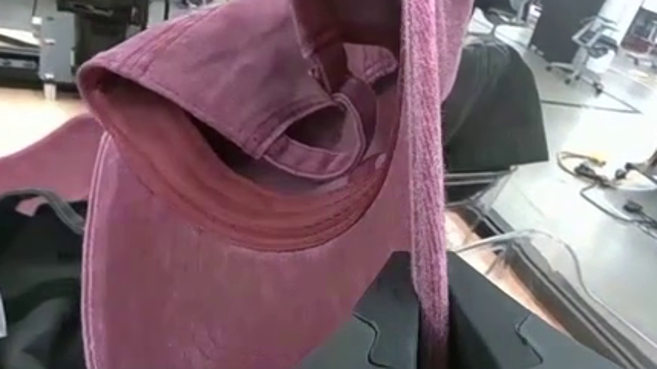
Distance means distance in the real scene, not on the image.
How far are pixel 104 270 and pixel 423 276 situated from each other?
0.489 feet

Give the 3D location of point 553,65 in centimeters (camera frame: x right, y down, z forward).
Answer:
(236.0, -125.2, 500.0)

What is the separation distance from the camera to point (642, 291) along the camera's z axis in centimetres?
217.1

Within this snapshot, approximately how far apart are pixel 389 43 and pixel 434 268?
11.4 centimetres

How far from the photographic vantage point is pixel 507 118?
0.445 m

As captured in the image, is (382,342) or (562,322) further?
(562,322)

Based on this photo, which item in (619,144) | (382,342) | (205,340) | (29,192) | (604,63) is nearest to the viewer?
(382,342)

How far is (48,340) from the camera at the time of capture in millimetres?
292

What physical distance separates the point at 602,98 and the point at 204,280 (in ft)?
16.944

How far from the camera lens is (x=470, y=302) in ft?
0.255

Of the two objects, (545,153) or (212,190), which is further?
(545,153)

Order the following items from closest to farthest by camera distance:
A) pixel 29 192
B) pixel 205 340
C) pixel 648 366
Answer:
pixel 205 340
pixel 29 192
pixel 648 366

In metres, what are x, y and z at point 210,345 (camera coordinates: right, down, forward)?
(-0.042, 0.058, 0.185)

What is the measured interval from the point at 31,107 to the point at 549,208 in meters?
2.576

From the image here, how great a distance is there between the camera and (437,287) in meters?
0.083

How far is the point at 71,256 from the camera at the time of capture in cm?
32.9

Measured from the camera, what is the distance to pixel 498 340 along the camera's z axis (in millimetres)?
65

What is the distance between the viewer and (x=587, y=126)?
4.006m

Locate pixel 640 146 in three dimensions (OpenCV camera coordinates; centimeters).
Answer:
(252.6, -31.0, 378.5)

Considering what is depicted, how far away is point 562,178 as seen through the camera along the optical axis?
299.1 centimetres

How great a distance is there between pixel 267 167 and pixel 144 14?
17.92 inches

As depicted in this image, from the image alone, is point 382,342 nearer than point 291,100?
Yes

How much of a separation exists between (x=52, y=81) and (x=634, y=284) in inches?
96.66
